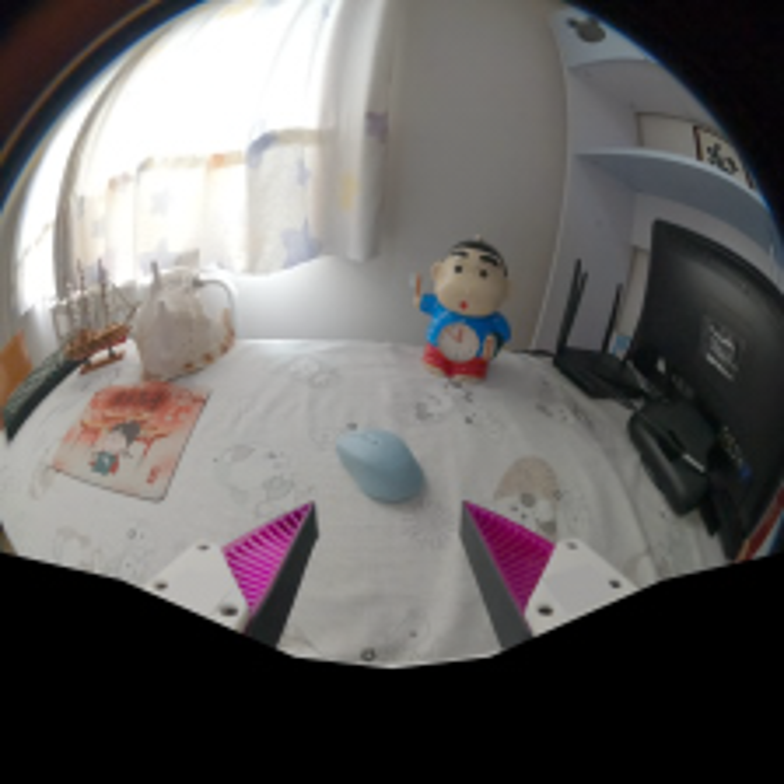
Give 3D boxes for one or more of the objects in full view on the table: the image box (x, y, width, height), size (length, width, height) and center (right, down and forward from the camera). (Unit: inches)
light blue computer mouse: [336, 430, 88, 74]; [3.4, 2.0, 1.5]; [-0.5, 2.9, 11.7] in

